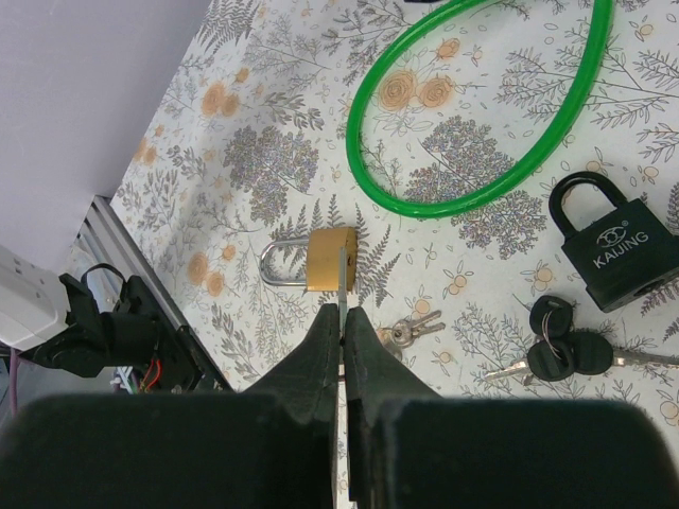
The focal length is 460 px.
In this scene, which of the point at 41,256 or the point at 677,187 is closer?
the point at 677,187

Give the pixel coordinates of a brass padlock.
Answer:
(331, 258)

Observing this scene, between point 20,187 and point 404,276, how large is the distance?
60.1 centimetres

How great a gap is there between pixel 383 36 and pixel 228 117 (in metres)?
0.220

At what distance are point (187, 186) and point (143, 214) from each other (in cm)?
9.8

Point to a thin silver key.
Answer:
[343,284]

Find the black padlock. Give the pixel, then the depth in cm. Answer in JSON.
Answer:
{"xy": [625, 246], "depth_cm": 26.3}

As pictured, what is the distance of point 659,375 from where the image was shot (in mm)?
263

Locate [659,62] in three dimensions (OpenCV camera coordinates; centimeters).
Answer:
(20.8, -12.5, 29.4)

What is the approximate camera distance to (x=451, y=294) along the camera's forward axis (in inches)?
13.77

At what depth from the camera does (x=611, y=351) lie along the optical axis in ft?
0.906

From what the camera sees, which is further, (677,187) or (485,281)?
(485,281)

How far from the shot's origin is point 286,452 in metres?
0.044

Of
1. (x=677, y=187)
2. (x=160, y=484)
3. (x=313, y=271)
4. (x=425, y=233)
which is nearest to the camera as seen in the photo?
(x=160, y=484)

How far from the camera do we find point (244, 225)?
50.8 cm

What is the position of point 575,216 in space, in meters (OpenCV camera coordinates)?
(0.158, -0.025, 0.304)

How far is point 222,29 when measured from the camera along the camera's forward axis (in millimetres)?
607

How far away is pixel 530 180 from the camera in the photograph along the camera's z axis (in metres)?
0.329

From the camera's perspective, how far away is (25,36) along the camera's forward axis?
1.884ft

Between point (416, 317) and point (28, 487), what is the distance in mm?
344
